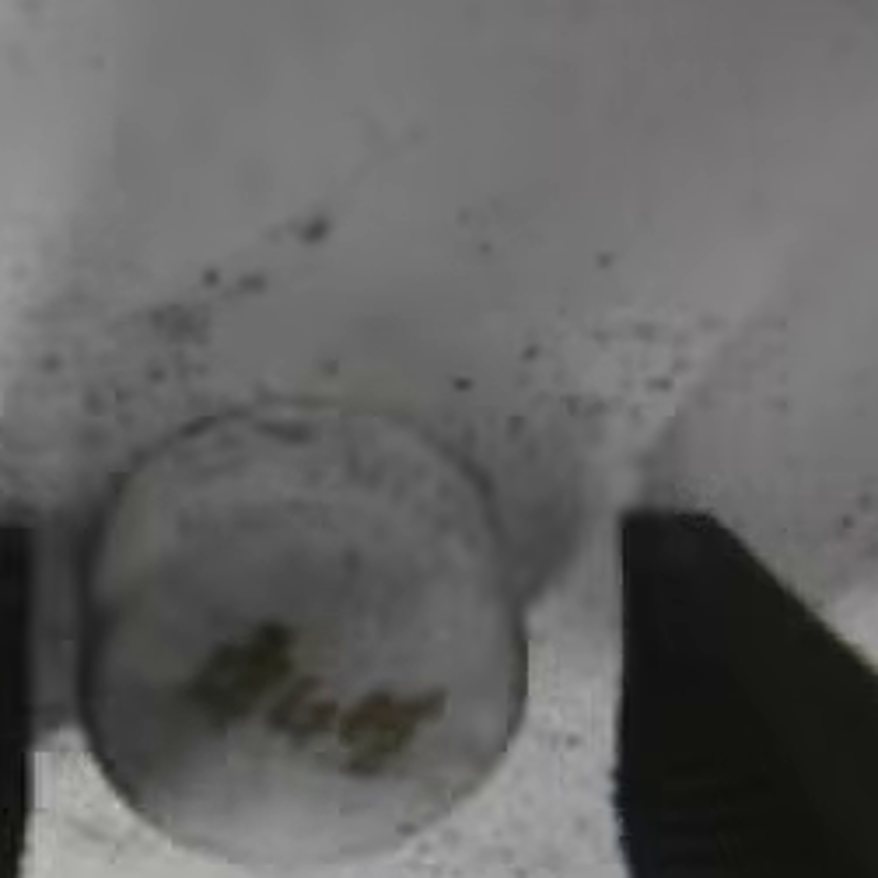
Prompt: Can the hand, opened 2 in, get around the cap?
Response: Yes.

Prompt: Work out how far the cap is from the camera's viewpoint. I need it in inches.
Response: Around 4.1 in.

